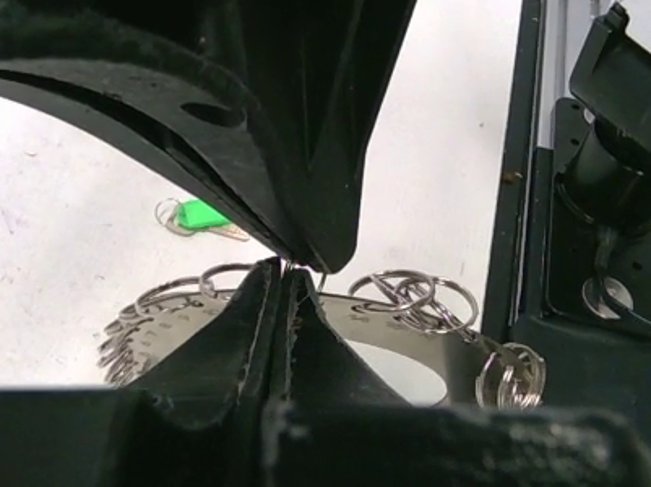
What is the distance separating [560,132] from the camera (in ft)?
1.53

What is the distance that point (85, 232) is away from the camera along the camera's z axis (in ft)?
1.29

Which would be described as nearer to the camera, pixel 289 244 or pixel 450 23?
pixel 289 244

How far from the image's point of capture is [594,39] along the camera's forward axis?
0.33 m

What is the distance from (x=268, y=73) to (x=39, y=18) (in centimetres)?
5.9

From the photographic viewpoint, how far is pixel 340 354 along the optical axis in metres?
0.09

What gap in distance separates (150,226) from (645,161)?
0.977ft

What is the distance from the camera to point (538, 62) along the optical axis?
538mm

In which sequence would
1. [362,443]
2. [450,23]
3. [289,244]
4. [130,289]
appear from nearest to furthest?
[362,443] → [289,244] → [130,289] → [450,23]

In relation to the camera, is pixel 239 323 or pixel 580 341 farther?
pixel 580 341

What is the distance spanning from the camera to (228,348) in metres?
0.10

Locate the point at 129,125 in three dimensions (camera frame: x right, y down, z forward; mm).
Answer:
(-30, -18, 95)

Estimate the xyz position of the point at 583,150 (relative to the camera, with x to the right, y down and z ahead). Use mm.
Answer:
(163, -59, 405)

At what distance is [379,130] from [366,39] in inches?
13.59

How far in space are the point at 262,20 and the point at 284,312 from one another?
4.9 centimetres

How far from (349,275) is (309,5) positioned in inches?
11.48

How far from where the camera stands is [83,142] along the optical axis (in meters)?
0.44

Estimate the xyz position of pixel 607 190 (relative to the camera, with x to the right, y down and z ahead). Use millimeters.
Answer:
(174, -33, 397)

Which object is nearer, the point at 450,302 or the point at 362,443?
the point at 362,443

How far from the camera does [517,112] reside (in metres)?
0.50

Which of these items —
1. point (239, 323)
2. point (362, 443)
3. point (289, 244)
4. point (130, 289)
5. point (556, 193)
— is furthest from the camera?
point (556, 193)

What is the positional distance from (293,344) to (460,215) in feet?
1.13

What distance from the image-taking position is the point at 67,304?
1.193ft
